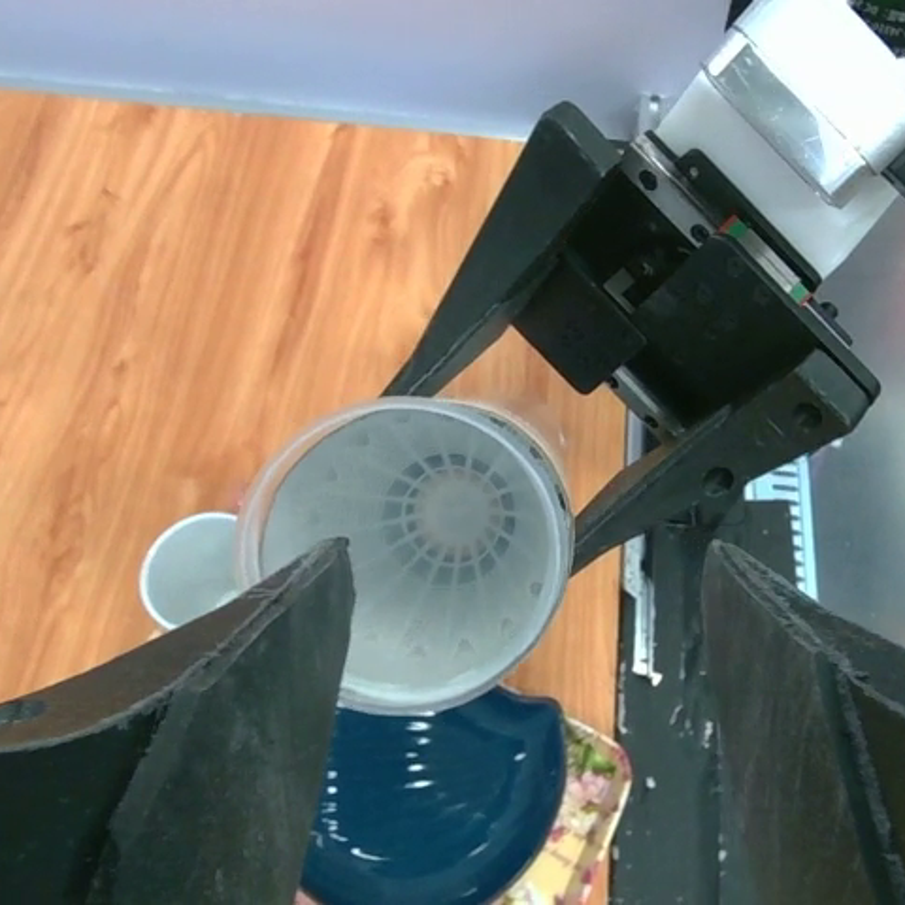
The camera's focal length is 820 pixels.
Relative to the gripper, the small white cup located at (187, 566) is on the left.
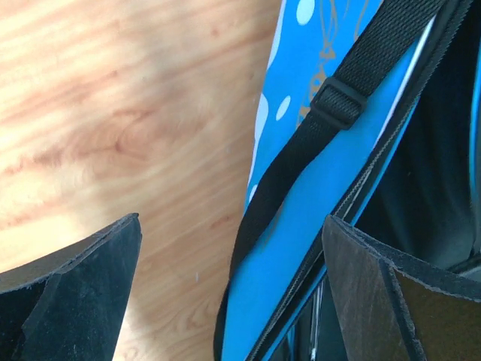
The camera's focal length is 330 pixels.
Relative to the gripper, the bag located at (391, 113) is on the right.
